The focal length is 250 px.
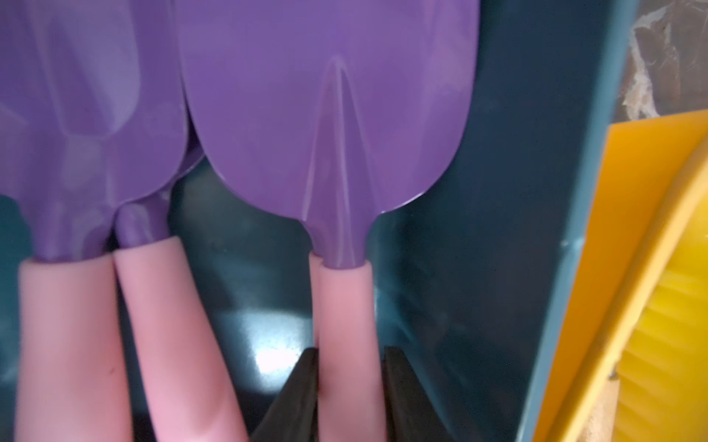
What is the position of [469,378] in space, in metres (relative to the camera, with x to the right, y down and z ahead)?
(0.036, 0.045, 0.076)

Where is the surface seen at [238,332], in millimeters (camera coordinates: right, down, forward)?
(-46, 42, 100)

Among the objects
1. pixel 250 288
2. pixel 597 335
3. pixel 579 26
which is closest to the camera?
pixel 579 26

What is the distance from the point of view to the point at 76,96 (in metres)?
0.06

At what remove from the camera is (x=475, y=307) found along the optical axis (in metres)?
0.07

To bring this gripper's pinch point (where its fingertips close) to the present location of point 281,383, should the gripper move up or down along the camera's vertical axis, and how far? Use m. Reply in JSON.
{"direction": "down", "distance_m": 0.018}

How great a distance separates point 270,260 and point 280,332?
3.0cm

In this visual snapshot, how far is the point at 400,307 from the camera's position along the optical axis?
108 mm

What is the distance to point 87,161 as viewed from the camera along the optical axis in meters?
0.06

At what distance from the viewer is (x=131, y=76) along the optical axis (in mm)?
63

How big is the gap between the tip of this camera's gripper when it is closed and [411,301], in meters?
0.03

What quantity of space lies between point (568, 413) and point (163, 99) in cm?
13.7

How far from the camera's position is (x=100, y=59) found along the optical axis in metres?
0.06

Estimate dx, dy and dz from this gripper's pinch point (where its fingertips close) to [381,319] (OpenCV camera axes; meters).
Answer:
(0.013, -0.007, 0.020)

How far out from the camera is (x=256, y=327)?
0.333ft

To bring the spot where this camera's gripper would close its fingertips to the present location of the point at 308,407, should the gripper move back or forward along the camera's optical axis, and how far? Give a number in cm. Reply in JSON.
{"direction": "back", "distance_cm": 2.4}

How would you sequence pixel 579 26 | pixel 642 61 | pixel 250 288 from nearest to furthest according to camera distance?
pixel 579 26 < pixel 250 288 < pixel 642 61

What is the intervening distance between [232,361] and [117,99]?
0.09m

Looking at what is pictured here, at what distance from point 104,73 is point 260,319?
3.38 inches

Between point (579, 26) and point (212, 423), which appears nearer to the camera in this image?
point (579, 26)

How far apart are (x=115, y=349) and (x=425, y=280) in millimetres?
101

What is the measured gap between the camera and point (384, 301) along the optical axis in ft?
0.37

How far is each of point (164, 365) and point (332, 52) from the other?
10.1 cm

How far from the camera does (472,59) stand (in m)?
0.07

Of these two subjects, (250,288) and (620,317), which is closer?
(620,317)

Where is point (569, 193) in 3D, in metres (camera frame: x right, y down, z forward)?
(0.043, -0.005, 0.049)

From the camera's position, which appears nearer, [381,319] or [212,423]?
[212,423]
